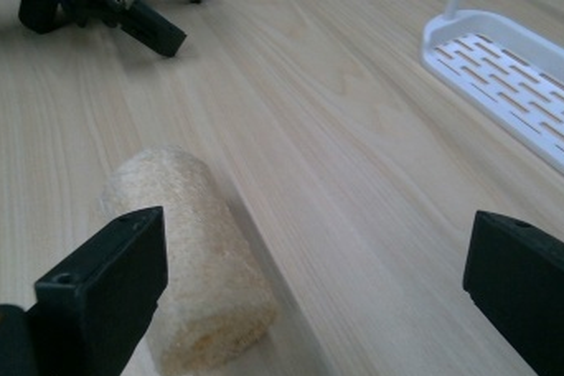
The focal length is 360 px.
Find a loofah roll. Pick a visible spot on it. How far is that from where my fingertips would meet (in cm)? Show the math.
Where the fingertips would meet: pixel (307, 225), depth: about 11.2 cm
Loofah roll: pixel (218, 309), depth: about 11.3 cm
Forward = object depth - fingertip depth = 11.3 - 11.2 = 0.1 cm
Right of the fingertips: about -2.8 cm
Down from the fingertips: about 2.6 cm
Total distance = sqrt(forward^2 + right^2 + down^2) = sqrt(0.1^2 + (-2.8)^2 + 2.6^2) = 3.8 cm
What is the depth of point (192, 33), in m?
0.29
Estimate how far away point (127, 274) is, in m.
0.07
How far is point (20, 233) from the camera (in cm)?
19.1
